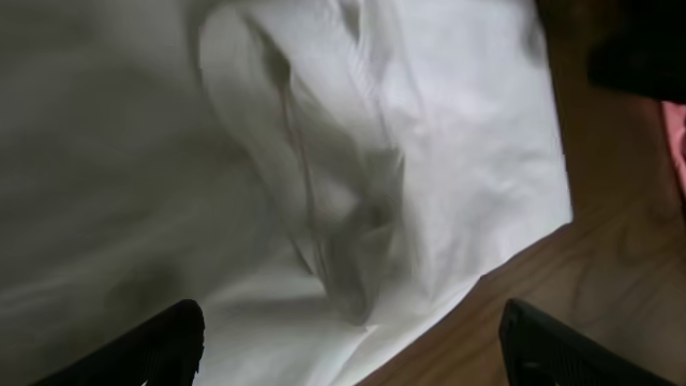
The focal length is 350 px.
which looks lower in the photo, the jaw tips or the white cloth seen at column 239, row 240 The jaw tips.
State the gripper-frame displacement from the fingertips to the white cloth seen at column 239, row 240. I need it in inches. Left: 1.4in; up: 0.1in; forward: 1.3in.
